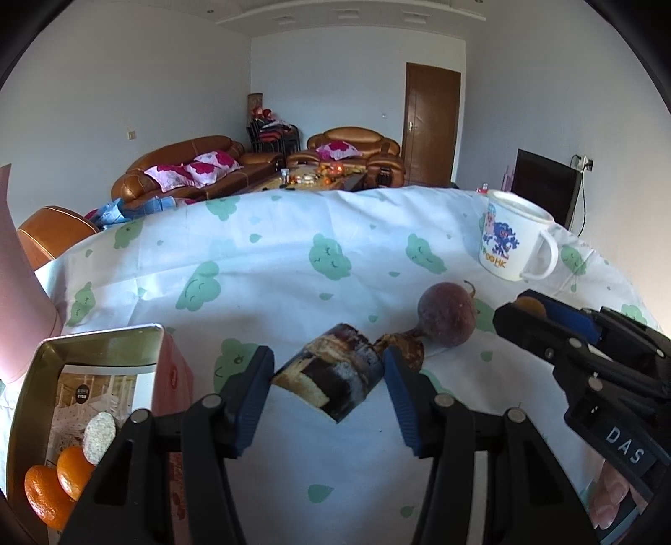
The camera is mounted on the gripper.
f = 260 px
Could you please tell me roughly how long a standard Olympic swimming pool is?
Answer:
A standard Olympic swimming pool is 50 metres long.
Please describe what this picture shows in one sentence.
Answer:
Black gripper jaws reach over a table with a patterned cloth, where there are a round purple-red fruit, a dark brown and cream object, a mug and a tin holding orange fruits, with a living room of brown leather sofas behind.
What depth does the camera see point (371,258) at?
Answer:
Around 29.8 centimeters
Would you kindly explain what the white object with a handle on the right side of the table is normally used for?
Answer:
It is a mug, normally used for drinking beverages such as tea or coffee.
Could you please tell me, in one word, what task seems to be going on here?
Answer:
Sorting
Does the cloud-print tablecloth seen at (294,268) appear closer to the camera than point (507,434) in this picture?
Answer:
Nope
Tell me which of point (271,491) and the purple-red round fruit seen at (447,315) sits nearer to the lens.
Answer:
Point (271,491)
